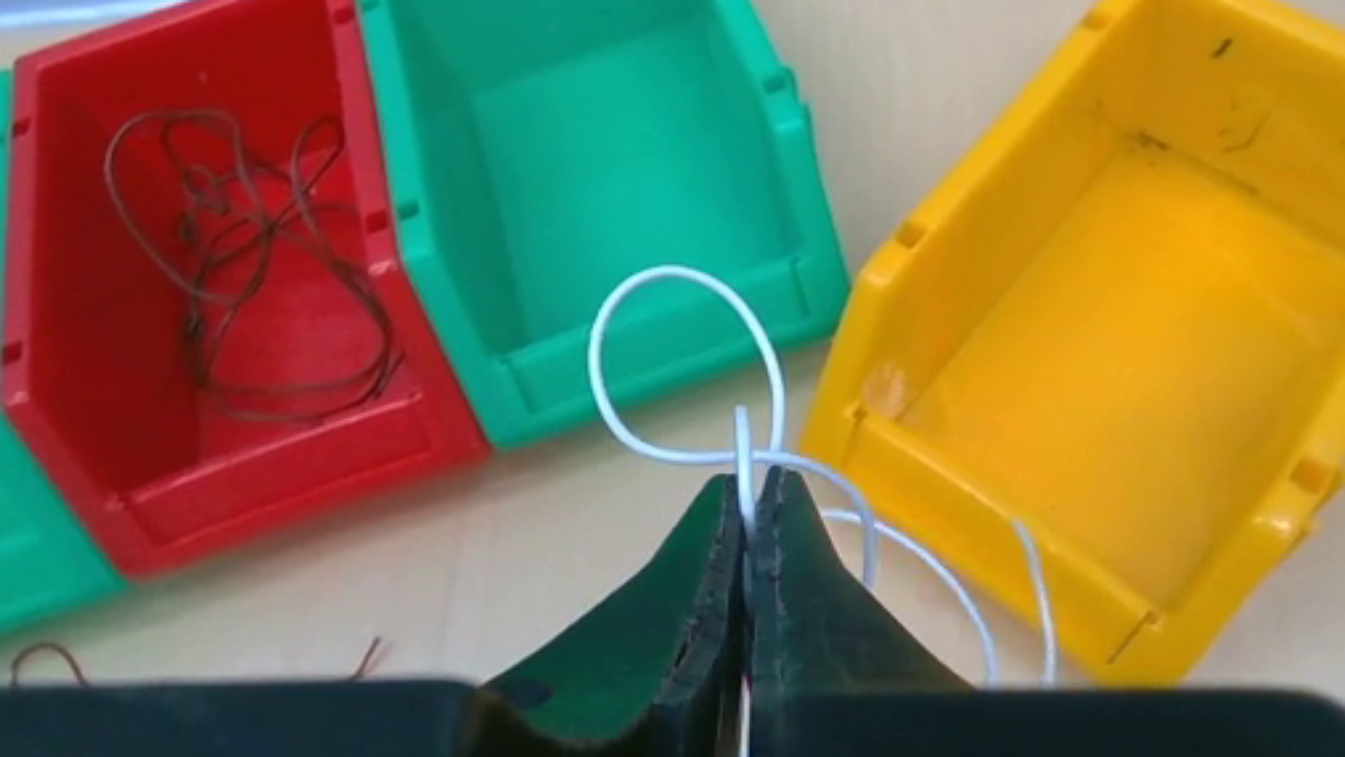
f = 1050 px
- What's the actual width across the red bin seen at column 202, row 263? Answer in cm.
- roughly 11.7 centimetres
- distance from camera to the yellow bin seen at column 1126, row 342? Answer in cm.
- Roughly 33.2 centimetres from the viewpoint.
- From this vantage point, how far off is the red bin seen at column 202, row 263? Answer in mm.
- Approximately 396 millimetres.
